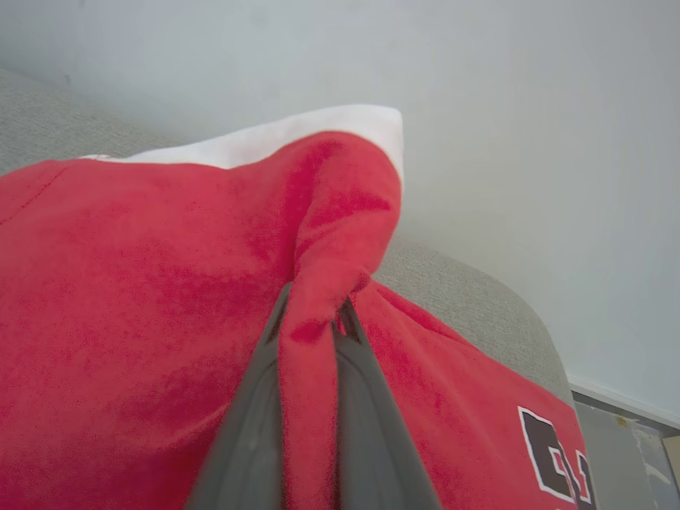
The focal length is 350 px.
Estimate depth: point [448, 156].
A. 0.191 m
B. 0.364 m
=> B
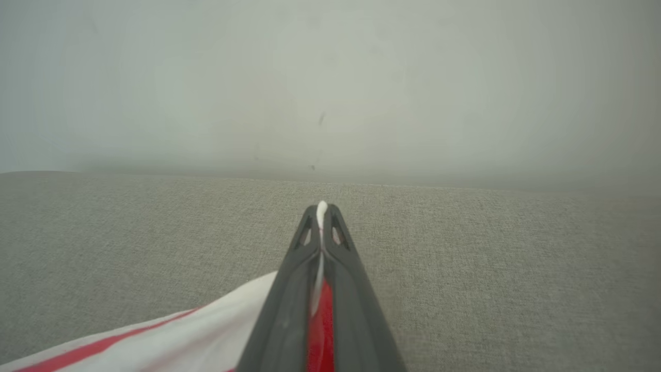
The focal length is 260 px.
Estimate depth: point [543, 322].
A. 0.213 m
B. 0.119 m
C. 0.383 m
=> B
